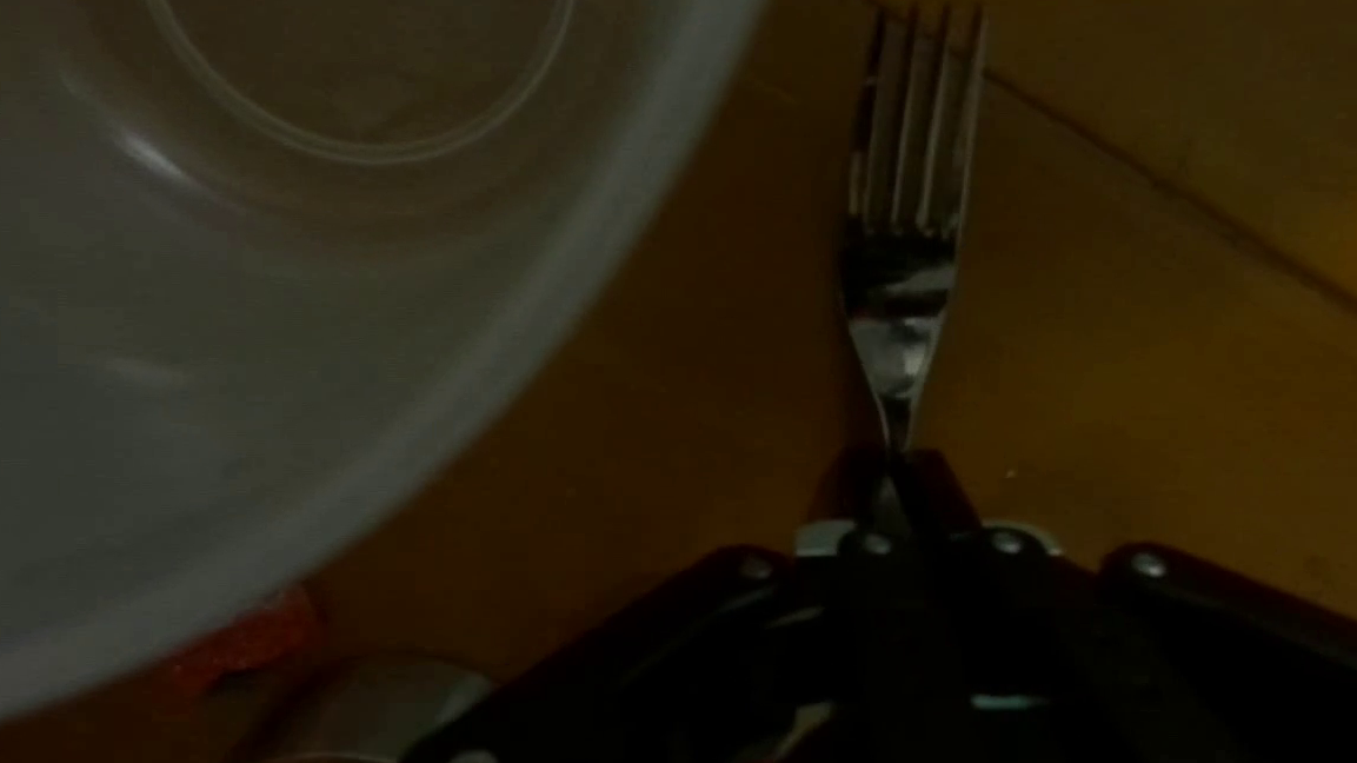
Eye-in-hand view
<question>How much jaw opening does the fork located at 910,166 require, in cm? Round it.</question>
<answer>I'd estimate 2 cm.</answer>
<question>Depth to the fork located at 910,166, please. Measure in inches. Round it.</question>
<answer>Approximately 6 in.</answer>
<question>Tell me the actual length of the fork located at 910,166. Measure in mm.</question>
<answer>68 mm, roughly.</answer>
